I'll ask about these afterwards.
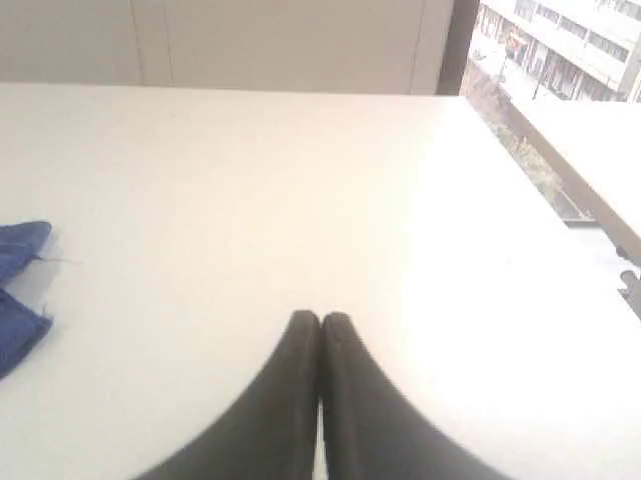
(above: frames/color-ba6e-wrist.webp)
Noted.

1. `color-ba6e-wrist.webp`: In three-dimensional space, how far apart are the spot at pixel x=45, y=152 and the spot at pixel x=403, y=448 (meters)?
0.544 metres.
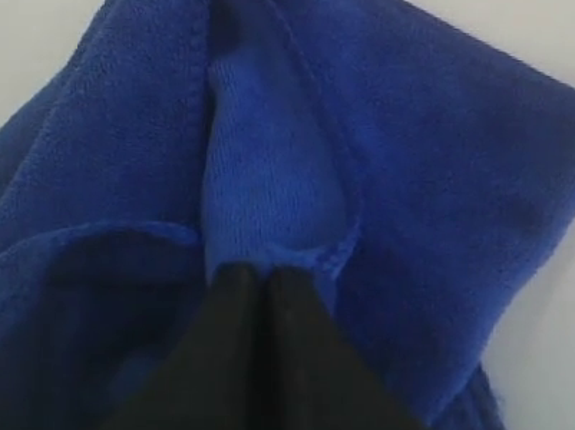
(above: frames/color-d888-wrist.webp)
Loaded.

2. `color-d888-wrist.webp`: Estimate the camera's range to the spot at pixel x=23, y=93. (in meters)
0.276 metres.
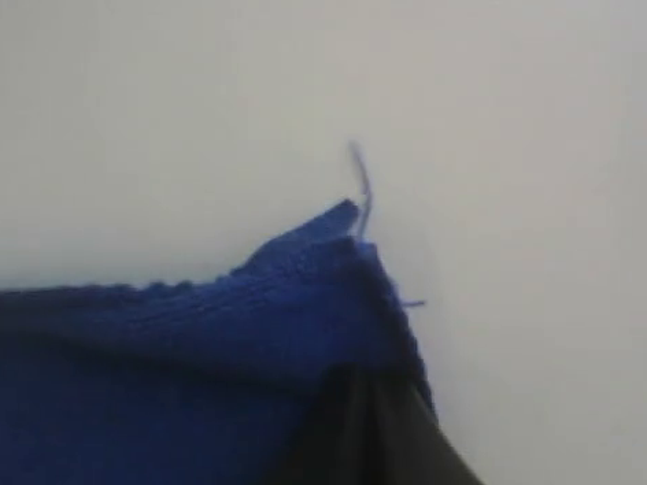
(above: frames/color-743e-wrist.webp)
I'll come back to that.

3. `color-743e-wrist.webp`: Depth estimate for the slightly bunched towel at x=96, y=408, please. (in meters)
0.117 metres.
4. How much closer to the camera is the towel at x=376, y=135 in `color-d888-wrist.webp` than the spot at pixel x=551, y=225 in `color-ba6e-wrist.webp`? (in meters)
0.258 metres.
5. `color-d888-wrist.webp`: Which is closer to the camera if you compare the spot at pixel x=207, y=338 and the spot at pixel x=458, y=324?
The spot at pixel x=207, y=338.
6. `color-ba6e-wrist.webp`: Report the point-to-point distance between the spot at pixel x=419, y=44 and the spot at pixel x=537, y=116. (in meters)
0.232 metres.
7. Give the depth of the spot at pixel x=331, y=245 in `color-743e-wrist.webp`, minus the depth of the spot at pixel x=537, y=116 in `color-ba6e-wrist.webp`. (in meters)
-0.600 metres.
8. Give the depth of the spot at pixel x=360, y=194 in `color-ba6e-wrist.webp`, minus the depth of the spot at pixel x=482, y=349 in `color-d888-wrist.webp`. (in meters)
0.295 metres.
